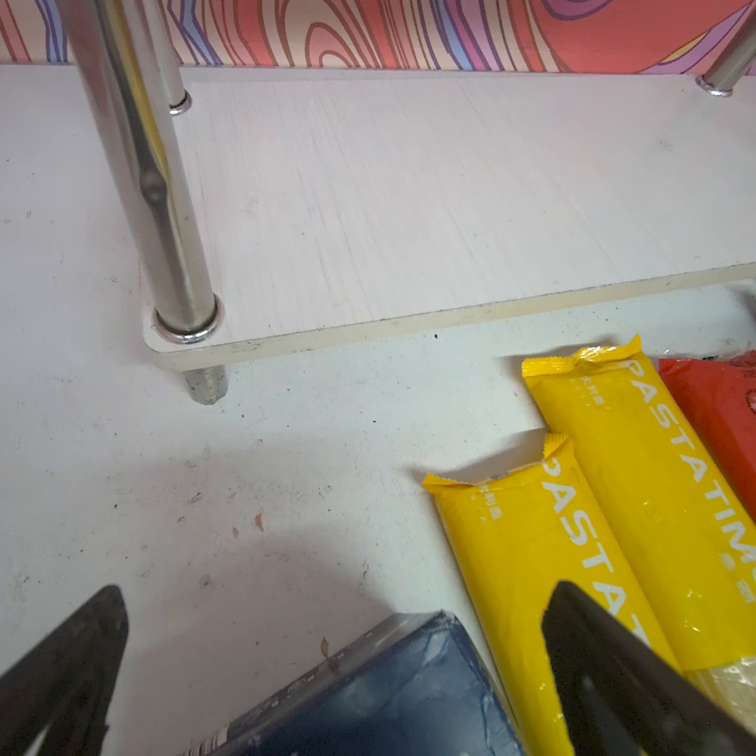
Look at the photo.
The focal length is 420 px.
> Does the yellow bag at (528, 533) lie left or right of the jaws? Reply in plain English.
I'd say right.
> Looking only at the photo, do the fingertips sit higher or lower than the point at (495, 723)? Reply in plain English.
In the photo, the fingertips appear higher than the point at (495, 723).
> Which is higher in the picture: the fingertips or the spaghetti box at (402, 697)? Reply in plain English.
In the picture, the fingertips appear higher than the spaghetti box at (402, 697).
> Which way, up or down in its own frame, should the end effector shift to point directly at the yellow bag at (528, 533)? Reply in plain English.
Shift down.
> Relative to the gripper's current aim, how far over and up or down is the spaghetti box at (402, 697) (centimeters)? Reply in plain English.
That's 2.2 centimetres right and 5.2 centimetres down.
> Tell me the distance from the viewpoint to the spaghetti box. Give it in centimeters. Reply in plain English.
It's about 12.8 centimetres away.
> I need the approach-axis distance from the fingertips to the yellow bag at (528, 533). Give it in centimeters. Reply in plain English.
About 8.8 centimetres.
